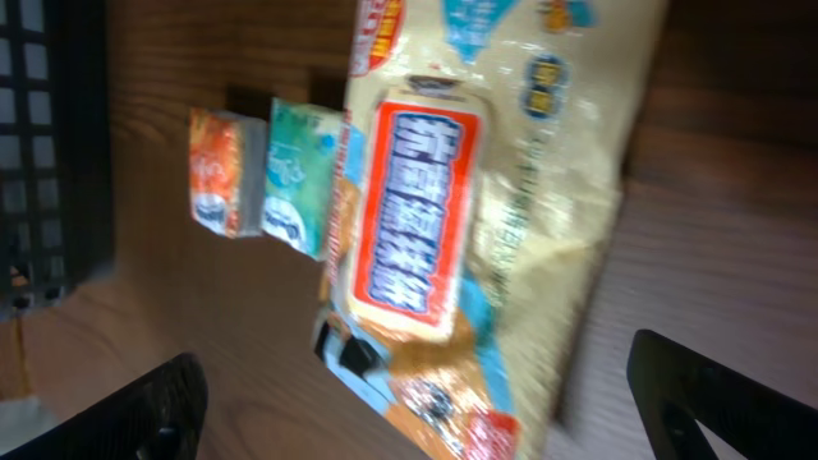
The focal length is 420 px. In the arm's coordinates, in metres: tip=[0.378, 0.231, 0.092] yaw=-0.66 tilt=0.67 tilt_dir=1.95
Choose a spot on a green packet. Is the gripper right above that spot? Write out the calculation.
Green packet: at (304, 125)
Where the gripper would land: (515, 306)
Gap right in the image ≈ -0.103 m
Gap up in the image ≈ 0.073 m
Image right, in the arm's axes = (cos(yaw), sin(yaw)) = (cos(-0.66), sin(-0.66)) = (0.790, -0.613)
Image up, in the arm's axes = (-sin(yaw), cos(yaw)) = (0.613, 0.790)
Move = gap right × image right + gap up × image up = -0.103 × (0.790, -0.613) + 0.073 × (0.613, 0.790) = (-0.037, 0.121) m
Goal = tip + move = (0.378, 0.231) + (-0.037, 0.121) = (0.341, 0.352) m
Distance to move = √((-0.037)² + 0.121²) = 0.127 m
Lined up (within 0.02 m)? 0.127 ≥ 0.02, so no
